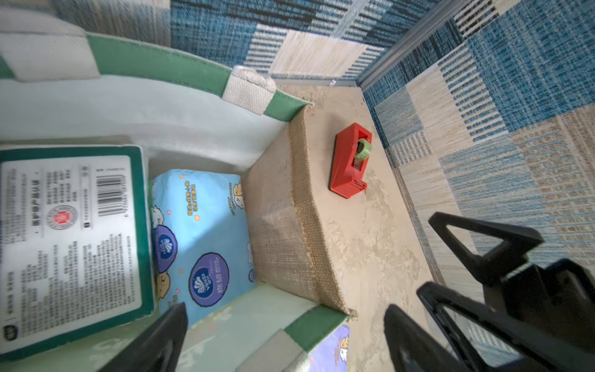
For grasp planning: is the width of the red tape dispenser less than 3.2 cm? Reply YES or NO.

NO

The red tape dispenser stays put while the light blue pack near column 200, row 231 is moved to it. Is that move closer to the camera or farther from the camera?

farther

For reaching the red tape dispenser, does the green-and-white pack near column 70, row 231 go up or down in the picture?

up

If the robot picked up the red tape dispenser, which horizontal direction would it need to carry it to reach the green-and-white pack near column 70, row 231?

left

To reach the light blue pack near column 200, row 231, does the green-and-white pack near column 70, row 231 need to go left or right, judging by the image?

right

To end up at the red tape dispenser, does the green-and-white pack near column 70, row 231 have to move farther from the camera or closer to it?

farther

In the frame, which way do you look from the red tape dispenser to find the light blue pack near column 200, row 231: down or up?

down

